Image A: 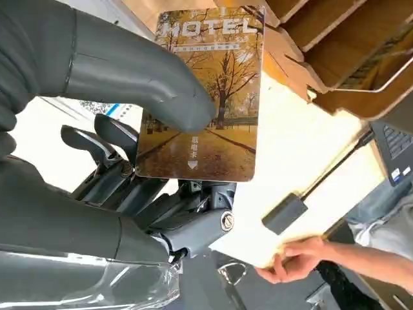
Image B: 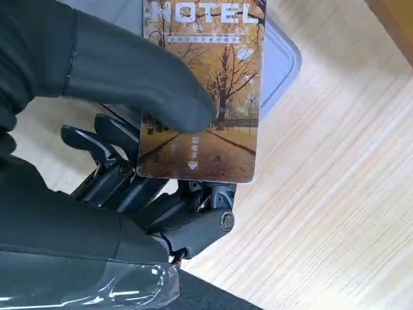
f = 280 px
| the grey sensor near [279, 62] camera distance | 15.3 cm |
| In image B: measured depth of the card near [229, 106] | 11.9 cm |
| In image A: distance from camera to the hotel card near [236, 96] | 12.0 cm |
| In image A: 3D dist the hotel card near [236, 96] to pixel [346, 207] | 50.6 cm |
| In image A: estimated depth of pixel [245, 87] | 12.0 cm |
